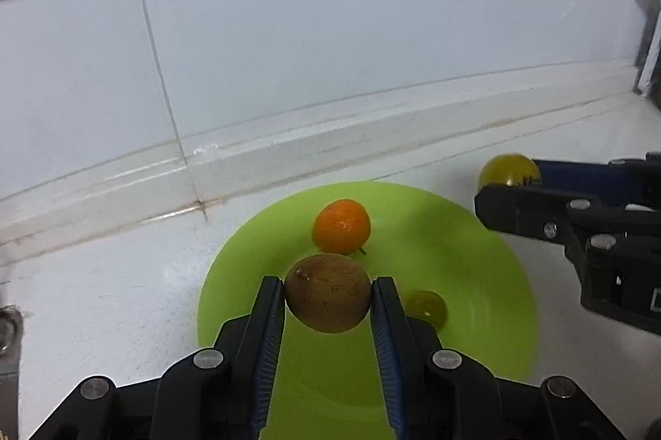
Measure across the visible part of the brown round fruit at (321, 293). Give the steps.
Physical span: about 2.5 cm
Edge pixels: (285, 293), (370, 293)
Span in the image = 370 - 285 = 85 px
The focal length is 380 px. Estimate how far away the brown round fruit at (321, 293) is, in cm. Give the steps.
Distance from the camera = focal length * physical span / span in the image = 380 * 2.5 / 85 = 11.2 cm
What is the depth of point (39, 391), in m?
0.19
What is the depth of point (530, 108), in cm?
41.8
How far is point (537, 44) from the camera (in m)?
0.38
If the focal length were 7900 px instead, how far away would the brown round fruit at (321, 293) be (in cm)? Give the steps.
Distance from the camera = focal length * physical span / span in the image = 7900 * 2.5 / 85 = 232.4 cm
